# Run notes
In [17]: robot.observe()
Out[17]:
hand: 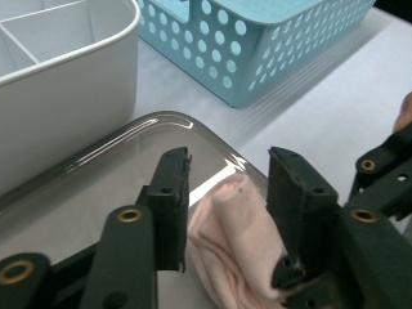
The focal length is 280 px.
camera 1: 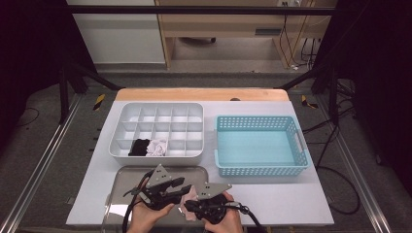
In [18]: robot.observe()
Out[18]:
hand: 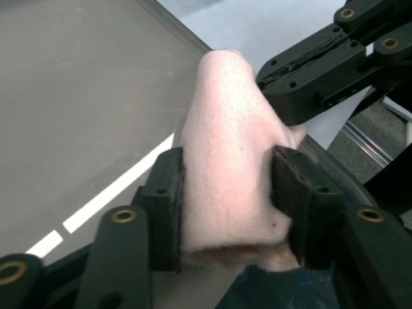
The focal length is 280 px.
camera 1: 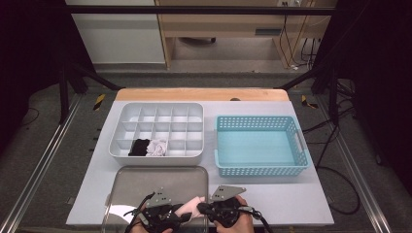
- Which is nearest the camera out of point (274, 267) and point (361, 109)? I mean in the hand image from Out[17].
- Between point (361, 109) and point (274, 267), the nearer to the camera turns out to be point (274, 267).
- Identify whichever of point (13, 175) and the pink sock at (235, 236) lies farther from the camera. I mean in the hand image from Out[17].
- Measured from the camera, the farther of point (13, 175) and the pink sock at (235, 236) is point (13, 175).
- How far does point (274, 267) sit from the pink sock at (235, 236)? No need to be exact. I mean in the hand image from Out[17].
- Measured in 3D, the distance from the pink sock at (235, 236) to point (274, 267) is 21 millimetres.
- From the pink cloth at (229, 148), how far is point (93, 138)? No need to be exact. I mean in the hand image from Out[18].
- A straight line from the pink cloth at (229, 148) to point (93, 138) would be 61 millimetres long.
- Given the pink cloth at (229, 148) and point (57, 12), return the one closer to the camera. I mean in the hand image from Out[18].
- Looking at the pink cloth at (229, 148) and point (57, 12), the camera sits closer to the pink cloth at (229, 148).
